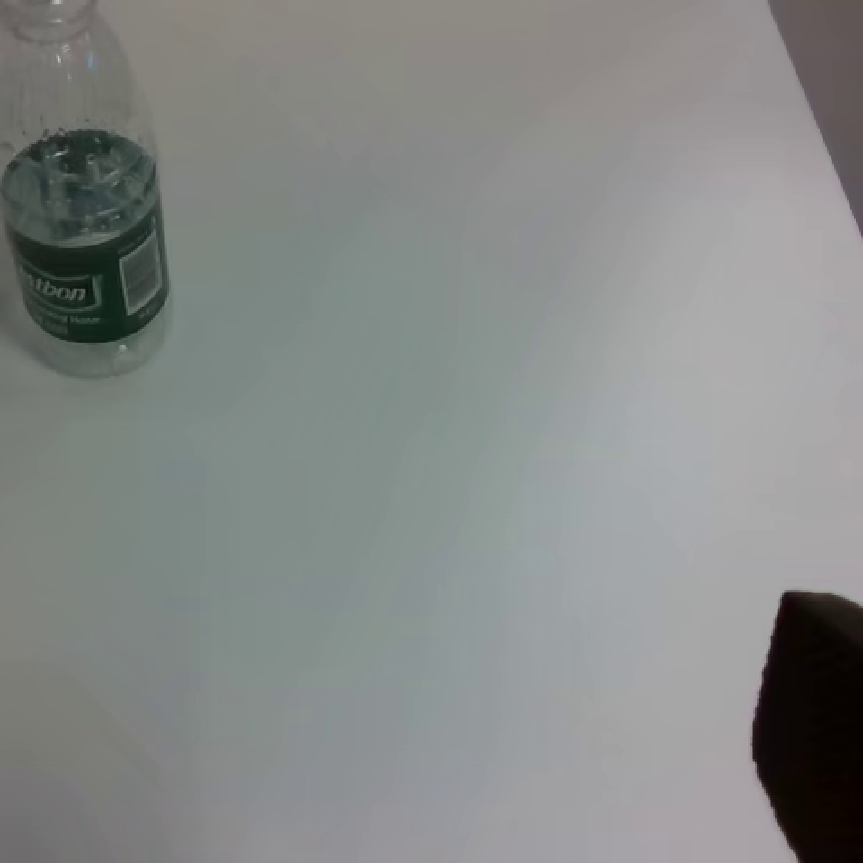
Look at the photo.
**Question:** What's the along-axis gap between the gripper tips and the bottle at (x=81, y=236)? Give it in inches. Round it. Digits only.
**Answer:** 11

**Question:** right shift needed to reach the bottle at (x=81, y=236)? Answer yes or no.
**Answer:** no

